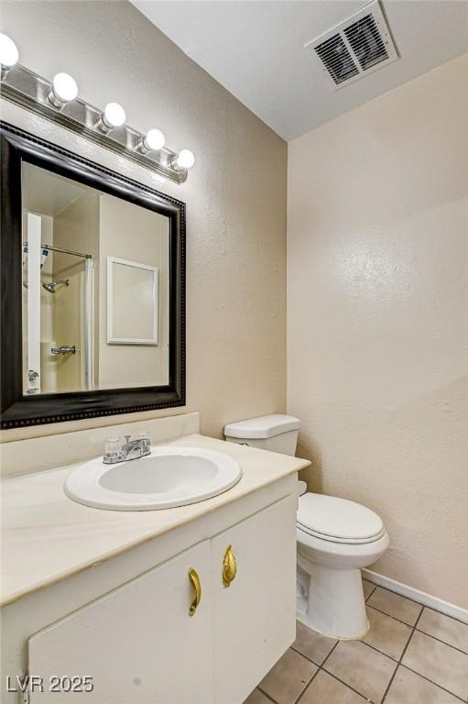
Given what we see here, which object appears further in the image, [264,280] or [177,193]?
[264,280]

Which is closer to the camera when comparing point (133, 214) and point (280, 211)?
point (133, 214)

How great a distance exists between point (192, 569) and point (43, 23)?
62.8 inches

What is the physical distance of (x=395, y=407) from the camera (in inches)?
64.8

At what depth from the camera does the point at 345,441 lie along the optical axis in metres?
1.82

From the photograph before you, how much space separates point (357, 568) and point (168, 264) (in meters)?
1.43

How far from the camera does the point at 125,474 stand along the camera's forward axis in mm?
1051

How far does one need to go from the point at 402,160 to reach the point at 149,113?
1.18 meters

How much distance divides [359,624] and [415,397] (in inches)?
38.5

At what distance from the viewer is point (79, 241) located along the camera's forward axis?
44.1 inches

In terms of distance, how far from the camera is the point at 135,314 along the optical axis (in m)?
1.28

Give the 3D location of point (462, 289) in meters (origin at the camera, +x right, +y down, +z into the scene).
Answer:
(0.99, -0.27, 1.47)

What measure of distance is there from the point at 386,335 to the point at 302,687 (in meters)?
1.43

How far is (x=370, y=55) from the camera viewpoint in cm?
147

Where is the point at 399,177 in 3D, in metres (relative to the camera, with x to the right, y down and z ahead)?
(0.80, -0.84, 1.64)

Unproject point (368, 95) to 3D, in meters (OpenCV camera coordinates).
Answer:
(0.68, -1.28, 1.70)

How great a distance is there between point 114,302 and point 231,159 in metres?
1.00

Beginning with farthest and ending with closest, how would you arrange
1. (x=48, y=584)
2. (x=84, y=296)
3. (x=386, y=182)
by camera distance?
(x=386, y=182), (x=84, y=296), (x=48, y=584)

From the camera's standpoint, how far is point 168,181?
1383 mm

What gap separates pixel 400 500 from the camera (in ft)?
5.33

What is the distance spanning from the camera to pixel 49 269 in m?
1.04

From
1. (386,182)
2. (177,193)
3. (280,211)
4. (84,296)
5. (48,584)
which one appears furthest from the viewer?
(280,211)
